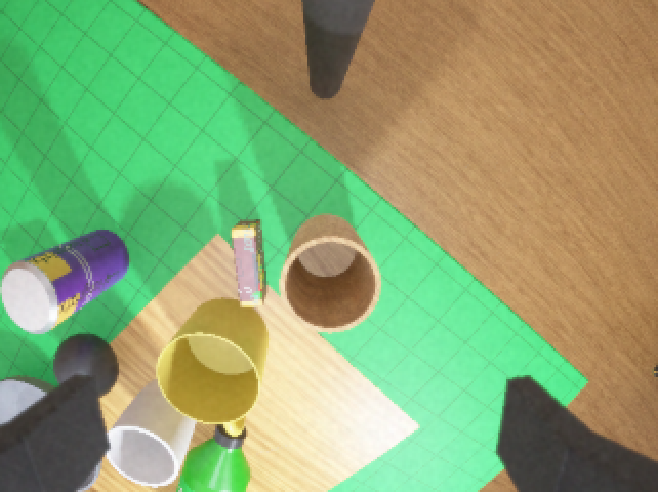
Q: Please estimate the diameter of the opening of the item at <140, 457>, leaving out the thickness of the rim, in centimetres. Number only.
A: 6.3
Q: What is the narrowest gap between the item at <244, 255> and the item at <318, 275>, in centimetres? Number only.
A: 2.4
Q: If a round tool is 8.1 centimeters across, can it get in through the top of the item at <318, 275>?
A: No.
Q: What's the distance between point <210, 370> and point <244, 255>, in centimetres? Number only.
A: 13.6
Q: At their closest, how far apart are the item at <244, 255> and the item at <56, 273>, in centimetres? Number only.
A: 10.9
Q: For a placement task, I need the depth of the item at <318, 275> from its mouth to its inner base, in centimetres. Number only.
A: 10.7
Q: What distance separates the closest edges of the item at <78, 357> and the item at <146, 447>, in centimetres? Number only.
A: 2.2
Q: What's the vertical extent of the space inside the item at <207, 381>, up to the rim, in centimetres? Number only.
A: 8.0
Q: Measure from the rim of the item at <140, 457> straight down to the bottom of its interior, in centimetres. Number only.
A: 9.2
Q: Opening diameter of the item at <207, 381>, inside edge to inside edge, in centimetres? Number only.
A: 8.0
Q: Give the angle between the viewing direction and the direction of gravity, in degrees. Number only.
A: 13
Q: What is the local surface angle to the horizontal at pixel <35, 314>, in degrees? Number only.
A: 1
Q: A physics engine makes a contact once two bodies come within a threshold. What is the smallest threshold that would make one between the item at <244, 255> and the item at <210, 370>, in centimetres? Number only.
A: 1.1
